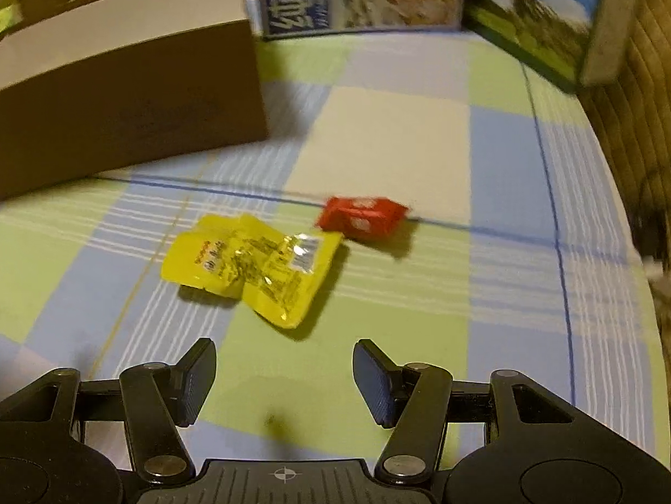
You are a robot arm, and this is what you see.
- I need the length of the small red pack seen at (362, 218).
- approximately 5.6 centimeters
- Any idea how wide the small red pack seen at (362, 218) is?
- approximately 2.8 centimeters
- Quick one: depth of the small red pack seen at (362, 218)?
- approximately 26.5 centimeters
